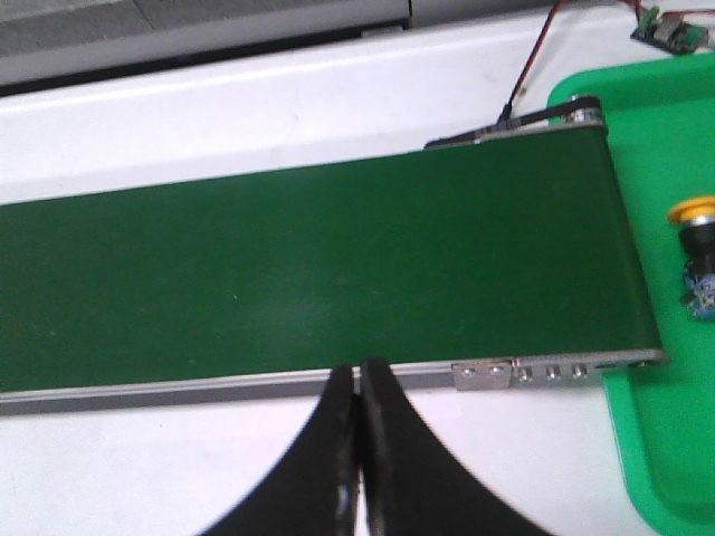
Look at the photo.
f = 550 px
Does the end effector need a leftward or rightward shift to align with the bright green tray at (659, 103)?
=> right
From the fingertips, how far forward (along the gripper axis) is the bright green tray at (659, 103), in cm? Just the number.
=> 33.7
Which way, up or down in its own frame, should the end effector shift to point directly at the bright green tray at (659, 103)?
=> up
